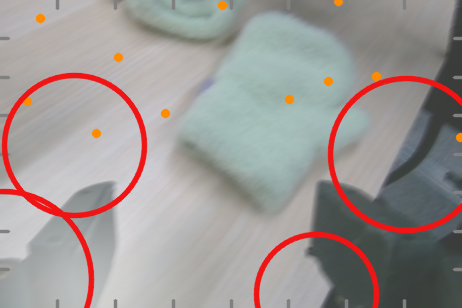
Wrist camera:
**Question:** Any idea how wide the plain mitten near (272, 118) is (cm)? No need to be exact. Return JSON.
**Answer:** {"estimate_cm": 7}

